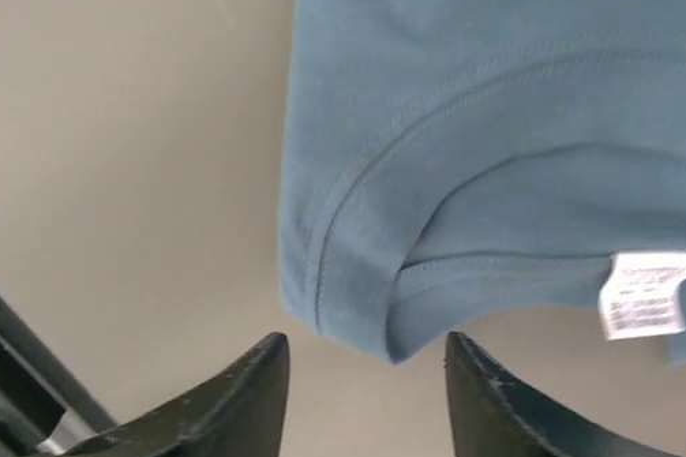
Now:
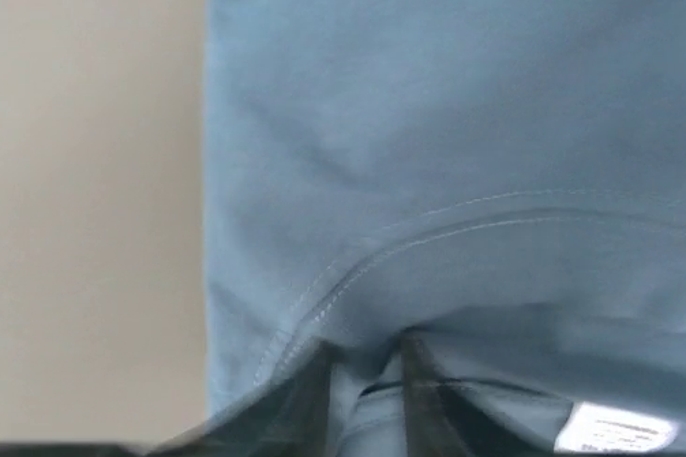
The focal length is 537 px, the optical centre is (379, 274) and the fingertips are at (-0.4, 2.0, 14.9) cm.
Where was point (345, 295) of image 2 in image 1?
[400, 153]
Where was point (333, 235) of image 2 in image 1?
[399, 95]
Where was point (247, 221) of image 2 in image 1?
[328, 82]
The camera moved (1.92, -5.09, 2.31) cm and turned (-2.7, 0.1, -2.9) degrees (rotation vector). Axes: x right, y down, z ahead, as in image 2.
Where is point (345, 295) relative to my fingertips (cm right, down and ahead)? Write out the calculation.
Same point in image 1: (400, 153)
Lens distortion: small
With the camera's turn undone = (400, 153) rotated by (2.7, -0.1, 2.9) degrees = (406, 127)
Parallax in y = 127 - 295 = -168 px
Pixels from centre = 127 - 274 = -147 px
Depth = (focal length × move down - pixels from centre × move ahead) / parallax = (537 × (-5.09) - (-147) × 2.31) / (-168) = (-2733.33 - (-339.57)) / (-168) = -2393.76 / (-168) = 14.2 cm
Right of the camera = (x - centre x) × depth / focal length = (345 - 379) × 14.2 / 537 = -0.9 cm
Down from the camera = (y - centre y) × depth / focal length = (295 - 274) × 14.2 / 537 = 0.6 cm
Offset = (right, down, depth) - fingertips = (-0.9, 0.6, 14.2) - (-0.4, 2.0, 14.9) = (-0.5, -1.4, -0.7) cm
Between the fingers? maybe
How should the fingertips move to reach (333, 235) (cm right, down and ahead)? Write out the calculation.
Same point in image 1: (399, 95)
Lens distortion: small
With the camera's turn undone = (399, 95) rotated by (2.7, -0.1, 2.9) degrees = (408, 68)
Parallax in y = 68 - 235 = -167 px
Pixels from centre = 68 - 274 = -206 px
Depth = (focal length × move down - pixels from centre × move ahead) / parallax = (537 × (-5.09) - (-206) × 2.31) / (-167) = (-2733.33 - (-475.86)) / (-167) = -2257.47 / (-167) = 13.5 cm
Right of the camera = (x - centre x) × depth / focal length = (333 - 379) × 13.5 / 537 = -1.2 cm
Down from the camera = (y - centre y) × depth / focal length = (235 - 274) × 13.5 / 537 = -1.0 cm
Offset = (right, down, depth) - fingertips = (-1.2, -1.0, 13.5) - (-0.4, 2.0, 14.9) = (-0.8, -3.0, -1.4) cm
Between the fingers? no
